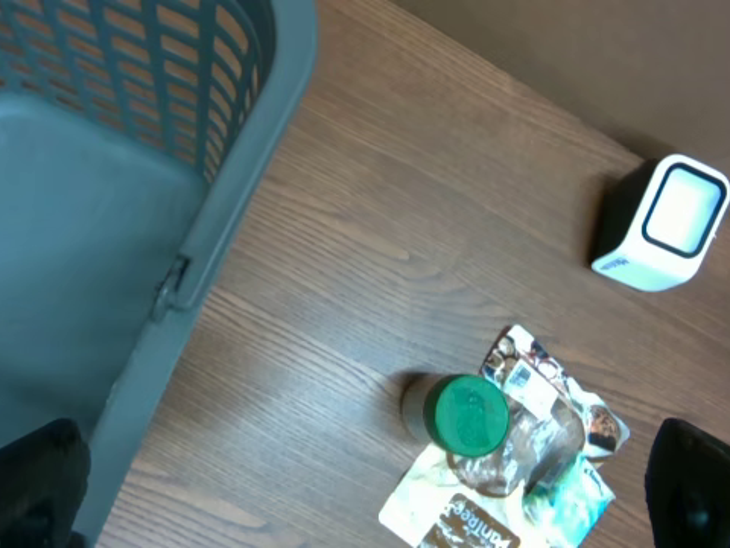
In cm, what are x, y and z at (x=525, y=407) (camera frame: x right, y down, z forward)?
(15.3, 12.8, 48.1)

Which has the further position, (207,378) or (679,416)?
(679,416)

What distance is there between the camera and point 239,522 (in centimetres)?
42.3

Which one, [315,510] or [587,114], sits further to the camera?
[587,114]

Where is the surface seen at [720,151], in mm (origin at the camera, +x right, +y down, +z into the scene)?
(390, -135, 562)

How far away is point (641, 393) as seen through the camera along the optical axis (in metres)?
0.550

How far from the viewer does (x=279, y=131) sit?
20.8 cm

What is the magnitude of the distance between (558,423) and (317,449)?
0.233 m

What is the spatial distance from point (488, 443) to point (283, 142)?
339 millimetres

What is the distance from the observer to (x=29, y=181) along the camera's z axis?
0.413m

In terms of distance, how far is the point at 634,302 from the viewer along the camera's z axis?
56.9 centimetres

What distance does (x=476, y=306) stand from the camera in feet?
1.700

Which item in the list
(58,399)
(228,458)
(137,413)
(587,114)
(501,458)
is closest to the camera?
(137,413)

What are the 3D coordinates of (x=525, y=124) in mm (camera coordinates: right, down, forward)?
(183, -172, 575)

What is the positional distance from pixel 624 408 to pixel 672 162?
0.851 feet

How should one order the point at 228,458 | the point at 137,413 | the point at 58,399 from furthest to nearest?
the point at 228,458 → the point at 58,399 → the point at 137,413

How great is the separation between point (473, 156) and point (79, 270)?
410 mm

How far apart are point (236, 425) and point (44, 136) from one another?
31.0cm

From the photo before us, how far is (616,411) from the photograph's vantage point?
539mm

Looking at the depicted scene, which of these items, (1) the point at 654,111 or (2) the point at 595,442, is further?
(1) the point at 654,111

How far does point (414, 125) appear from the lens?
21.21 inches

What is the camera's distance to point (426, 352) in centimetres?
49.5

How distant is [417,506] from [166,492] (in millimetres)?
226
